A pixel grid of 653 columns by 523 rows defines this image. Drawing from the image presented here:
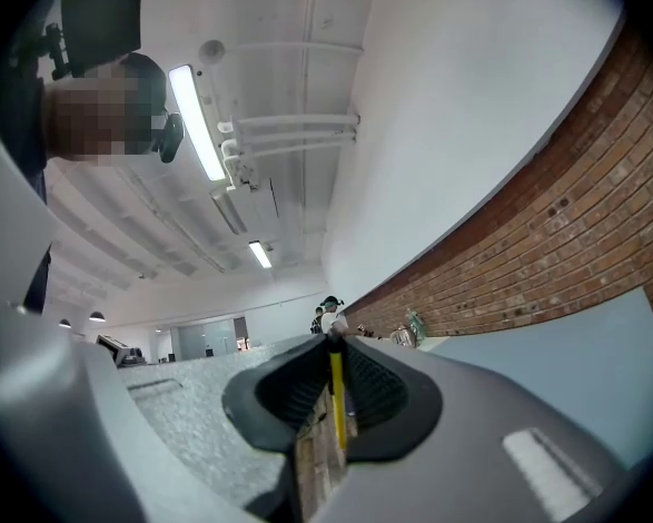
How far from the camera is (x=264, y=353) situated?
0.266 ft

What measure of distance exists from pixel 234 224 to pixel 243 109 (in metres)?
1.44

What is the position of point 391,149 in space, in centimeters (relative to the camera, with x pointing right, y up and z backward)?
(45.7, 80.0, -102.4)

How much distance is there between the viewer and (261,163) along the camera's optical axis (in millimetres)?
1916

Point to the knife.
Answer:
(336, 402)

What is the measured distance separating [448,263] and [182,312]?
589.1cm

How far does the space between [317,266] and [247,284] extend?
201.2cm

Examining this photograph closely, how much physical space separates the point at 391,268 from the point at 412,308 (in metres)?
0.45

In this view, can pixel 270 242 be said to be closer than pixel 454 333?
No

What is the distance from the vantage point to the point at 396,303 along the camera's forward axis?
1.71 meters

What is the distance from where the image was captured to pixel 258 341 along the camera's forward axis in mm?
4035

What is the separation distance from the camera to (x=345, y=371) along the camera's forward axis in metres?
0.10

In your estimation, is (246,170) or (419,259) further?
(246,170)

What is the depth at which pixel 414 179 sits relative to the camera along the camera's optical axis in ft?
3.00

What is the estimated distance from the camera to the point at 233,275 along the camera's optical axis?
4502 millimetres

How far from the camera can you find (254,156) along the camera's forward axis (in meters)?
1.36

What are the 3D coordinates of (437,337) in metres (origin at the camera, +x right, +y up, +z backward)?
(0.878, -0.621, -1.145)

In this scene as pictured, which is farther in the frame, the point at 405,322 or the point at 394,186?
the point at 405,322
